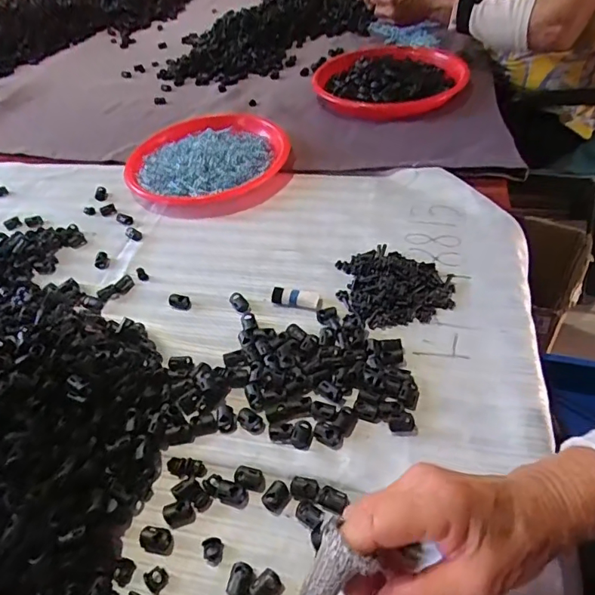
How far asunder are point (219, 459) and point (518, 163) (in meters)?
0.47

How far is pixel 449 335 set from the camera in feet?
1.41

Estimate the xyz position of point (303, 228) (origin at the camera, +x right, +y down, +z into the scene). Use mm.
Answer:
(7, -81, 561)

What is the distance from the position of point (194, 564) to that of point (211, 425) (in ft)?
0.33

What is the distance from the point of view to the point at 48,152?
29.39 inches

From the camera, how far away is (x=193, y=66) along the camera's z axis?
880mm

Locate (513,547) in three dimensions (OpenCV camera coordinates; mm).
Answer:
(107, 123, 235)

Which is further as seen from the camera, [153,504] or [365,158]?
[365,158]

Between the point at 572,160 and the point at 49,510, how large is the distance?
2.612 feet

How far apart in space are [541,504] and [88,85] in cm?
97.9

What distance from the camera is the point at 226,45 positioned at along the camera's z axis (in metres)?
0.88

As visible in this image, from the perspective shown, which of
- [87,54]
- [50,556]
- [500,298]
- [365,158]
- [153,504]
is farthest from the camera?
[87,54]

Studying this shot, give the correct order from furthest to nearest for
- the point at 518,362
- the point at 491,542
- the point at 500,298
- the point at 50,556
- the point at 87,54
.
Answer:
the point at 87,54, the point at 500,298, the point at 518,362, the point at 50,556, the point at 491,542

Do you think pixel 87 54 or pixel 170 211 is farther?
pixel 87 54

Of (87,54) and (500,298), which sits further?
(87,54)

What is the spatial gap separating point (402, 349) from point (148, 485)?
0.770ft

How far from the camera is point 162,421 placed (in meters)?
0.38

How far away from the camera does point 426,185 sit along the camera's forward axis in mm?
563

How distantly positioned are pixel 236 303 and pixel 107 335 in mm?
124

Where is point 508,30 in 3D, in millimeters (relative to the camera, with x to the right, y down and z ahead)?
(277, -350, 625)

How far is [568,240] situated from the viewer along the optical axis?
77.7 cm

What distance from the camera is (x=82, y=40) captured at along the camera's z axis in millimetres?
1037

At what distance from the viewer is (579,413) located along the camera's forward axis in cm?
62.7
